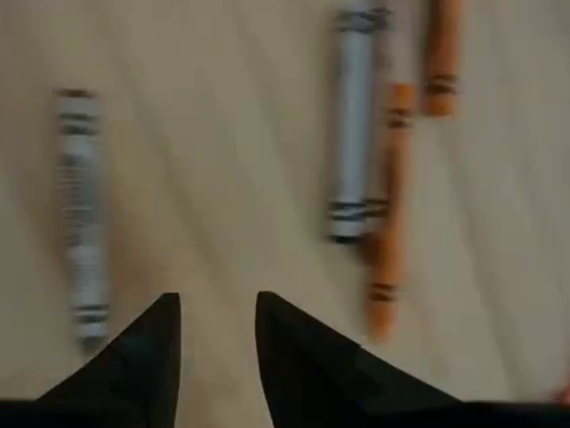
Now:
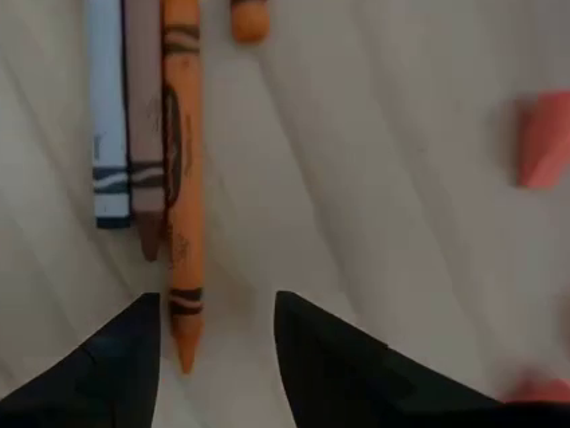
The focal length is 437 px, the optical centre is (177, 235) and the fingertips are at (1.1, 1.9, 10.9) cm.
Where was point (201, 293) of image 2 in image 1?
[398, 287]
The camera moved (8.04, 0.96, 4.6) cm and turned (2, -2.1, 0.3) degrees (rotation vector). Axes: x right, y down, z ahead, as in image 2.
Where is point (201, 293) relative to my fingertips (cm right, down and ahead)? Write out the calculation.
Match in image 1: (398, 287)
Lens distortion: small
Corrected for the turn = (398, 287) rotated by (-2, 2.1, -0.3) degrees = (420, 302)
Disparity in x = 420 - 201 = 219 px
Pixels from centre = 420 - 177 = 243 px
Depth = (focal length × move right - pixels from centre × move ahead) / disparity = (437 × 8.04 - 243 × 4.6) / 219 = (3513.48 - 1117.8) / 219 = 2395.68 / 219 = 10.9 cm
Right of the camera = (x - centre x) × depth / focal length = (201 - 177) × 10.9 / 437 = 0.6 cm
Down from the camera = (y - centre y) × depth / focal length = (293 - 235) × 10.9 / 437 = 1.4 cm
From the fingertips = (right, down, depth) - fingertips = (0.6, 1.4, 10.9) - (1.1, 1.9, 10.9) = (-0.5, -0.5, 0.0) cm
Is that point where the fingertips would close? yes
